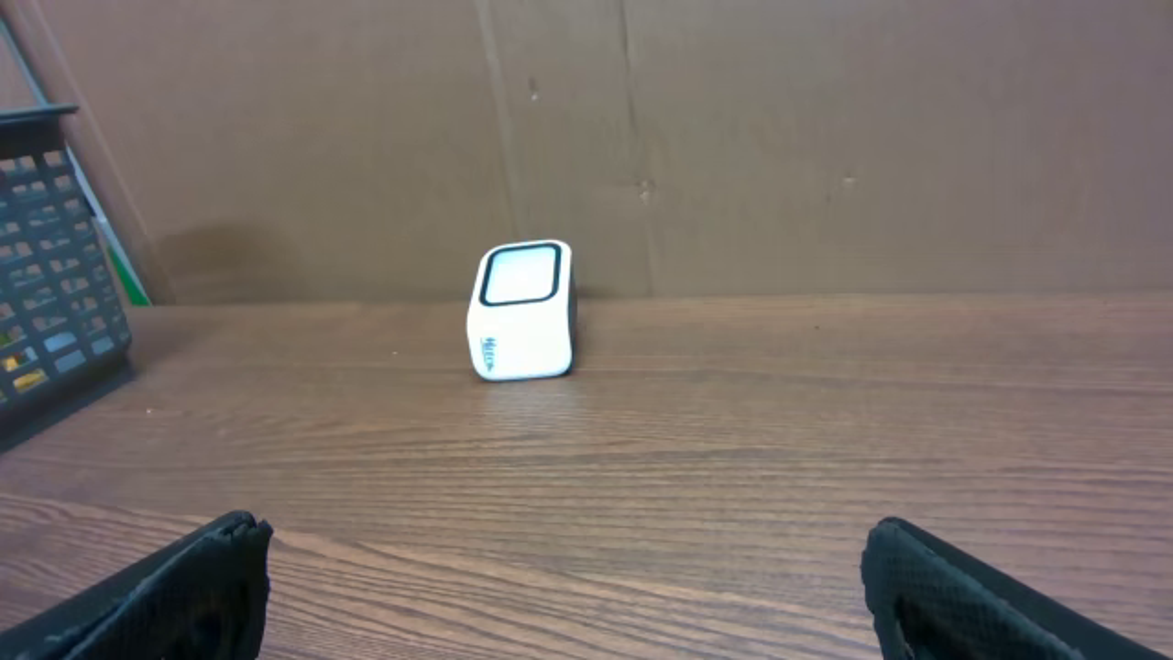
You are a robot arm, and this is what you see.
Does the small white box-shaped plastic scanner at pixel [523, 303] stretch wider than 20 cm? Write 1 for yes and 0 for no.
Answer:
0
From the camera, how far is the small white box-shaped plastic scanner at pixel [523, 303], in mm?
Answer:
Around 518 mm.
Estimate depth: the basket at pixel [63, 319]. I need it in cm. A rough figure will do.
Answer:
Around 58 cm.
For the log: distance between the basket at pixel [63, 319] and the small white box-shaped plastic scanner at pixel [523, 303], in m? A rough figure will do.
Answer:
Around 0.46 m.
